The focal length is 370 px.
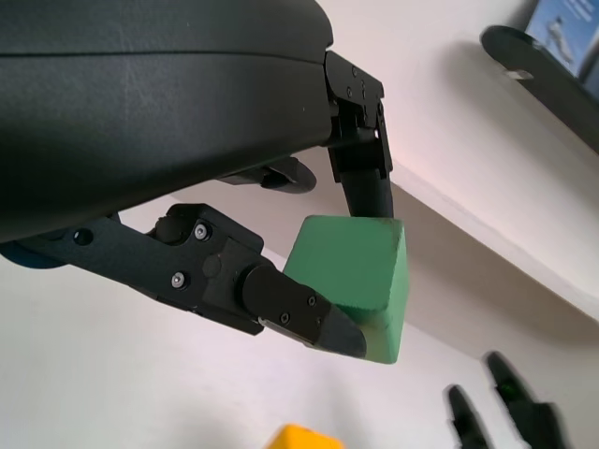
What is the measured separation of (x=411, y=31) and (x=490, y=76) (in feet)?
0.501

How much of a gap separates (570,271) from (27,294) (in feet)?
2.880

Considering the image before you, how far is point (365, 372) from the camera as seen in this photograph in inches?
18.66

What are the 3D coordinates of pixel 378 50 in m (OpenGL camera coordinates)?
(0.119, 0.254, -0.544)

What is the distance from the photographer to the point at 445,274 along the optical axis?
0.714m

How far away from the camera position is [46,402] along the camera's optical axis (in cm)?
23.4

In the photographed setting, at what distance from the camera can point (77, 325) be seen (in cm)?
29.5

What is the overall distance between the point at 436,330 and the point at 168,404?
0.608 meters

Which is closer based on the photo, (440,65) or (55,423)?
(55,423)

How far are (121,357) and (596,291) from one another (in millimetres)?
889

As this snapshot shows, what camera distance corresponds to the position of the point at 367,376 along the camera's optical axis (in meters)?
0.469

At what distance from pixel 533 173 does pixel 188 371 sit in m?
0.644

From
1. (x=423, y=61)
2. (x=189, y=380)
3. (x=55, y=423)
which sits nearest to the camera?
(x=55, y=423)

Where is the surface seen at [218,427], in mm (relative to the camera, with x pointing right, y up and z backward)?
(-64, -164, -289)

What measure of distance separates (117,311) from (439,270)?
0.578m

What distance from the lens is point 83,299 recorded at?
31.8cm

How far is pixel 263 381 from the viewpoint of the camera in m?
0.362

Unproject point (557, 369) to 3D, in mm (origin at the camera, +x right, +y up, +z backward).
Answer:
(596, -341, -839)

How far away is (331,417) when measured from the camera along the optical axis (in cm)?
37.1

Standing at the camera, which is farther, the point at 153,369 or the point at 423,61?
the point at 423,61

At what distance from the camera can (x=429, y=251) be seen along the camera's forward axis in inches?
27.19

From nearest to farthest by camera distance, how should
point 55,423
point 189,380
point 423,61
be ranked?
point 55,423 < point 189,380 < point 423,61
